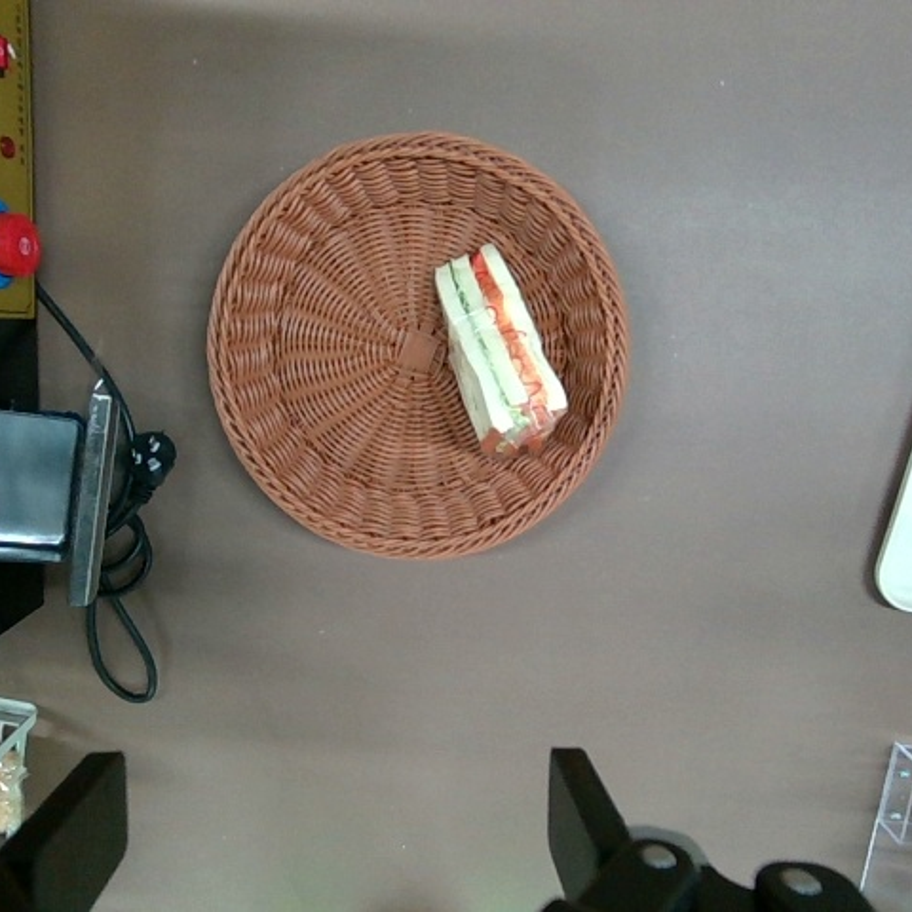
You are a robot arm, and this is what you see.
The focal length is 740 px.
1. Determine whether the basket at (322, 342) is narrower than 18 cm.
No
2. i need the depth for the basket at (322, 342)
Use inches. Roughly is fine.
21 in
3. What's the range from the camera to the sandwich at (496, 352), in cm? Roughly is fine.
46 cm
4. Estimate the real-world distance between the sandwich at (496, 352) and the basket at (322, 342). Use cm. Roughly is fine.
15 cm
